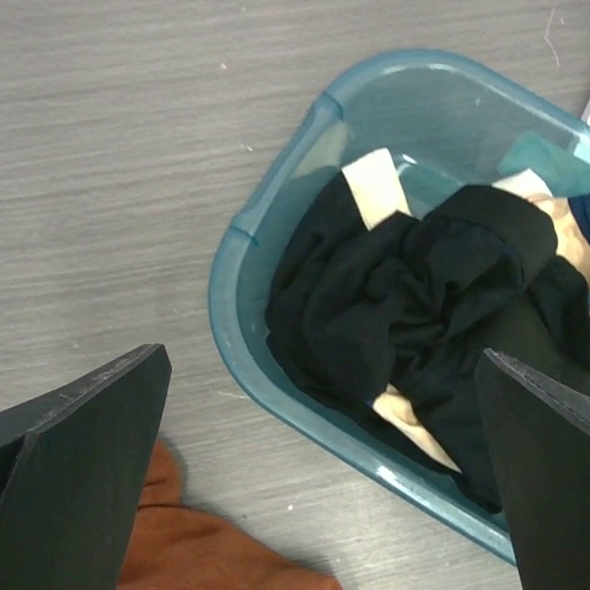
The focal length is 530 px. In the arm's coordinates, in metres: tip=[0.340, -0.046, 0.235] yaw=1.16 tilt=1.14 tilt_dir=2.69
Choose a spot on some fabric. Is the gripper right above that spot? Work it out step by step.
Fabric: pixel (188, 552)
Going straight down, the gripper lands at: (300, 400)
Gap right in the image ≈ -0.062 m
Gap up in the image ≈ -0.085 m
Image right, in the arm's axes = (cos(yaw), sin(yaw)) = (cos(1.16), sin(1.16)) = (0.399, 0.917)
Image up, in the arm's axes = (-sin(yaw), cos(yaw)) = (-0.917, 0.399)
Move = gap right × image right + gap up × image up = -0.062 × (0.399, 0.917) + (-0.085) × (-0.917, 0.399) = (0.053, -0.091) m
Target = tip + move = (0.340, -0.046) + (0.053, -0.091) = (0.393, -0.137) m
Distance to move = √(0.053² + (-0.091)²) = 0.105 m
Lined up (within 0.02 m)? 0.105 ≥ 0.02, so no
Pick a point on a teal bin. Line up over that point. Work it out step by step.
Teal bin: pixel (420, 103)
Going straight down, the gripper lands at: (300, 400)
Gap right in the image ≈ 0.078 m
Gap up in the image ≈ 0.197 m
Image right, in the arm's axes = (cos(yaw), sin(yaw)) = (cos(1.16), sin(1.16)) = (0.399, 0.917)
Image up, in the arm's axes = (-sin(yaw), cos(yaw)) = (-0.917, 0.399)
Move = gap right × image right + gap up × image up = 0.078 × (0.399, 0.917) + 0.197 × (-0.917, 0.399) = (-0.150, 0.150) m
Target = tip + move = (0.340, -0.046) + (-0.150, 0.150) = (0.190, 0.104) m
Distance to move = √((-0.150)² + 0.150²) = 0.212 m
Already lined up (within 0.02 m)? 0.212 ≥ 0.02, so no
